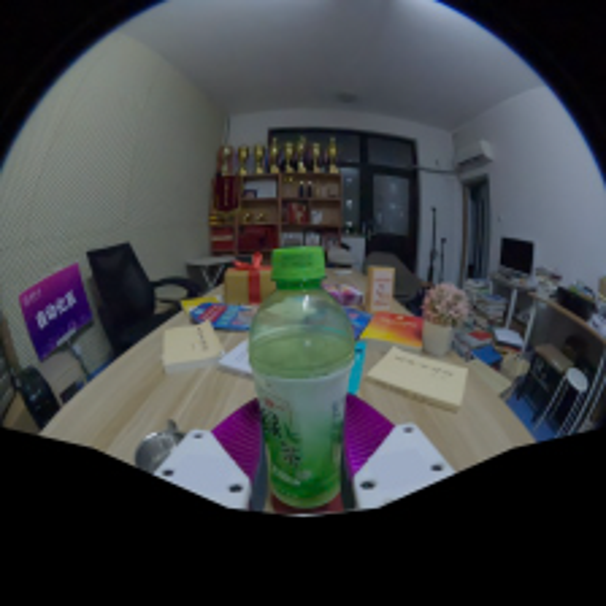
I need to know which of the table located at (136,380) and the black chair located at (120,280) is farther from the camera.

the black chair

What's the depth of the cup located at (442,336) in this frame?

0.42 m

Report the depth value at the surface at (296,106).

2.29 m

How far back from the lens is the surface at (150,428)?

0.22 m

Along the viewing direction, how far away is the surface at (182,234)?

2.09 m

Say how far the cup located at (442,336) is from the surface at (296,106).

3.24 m

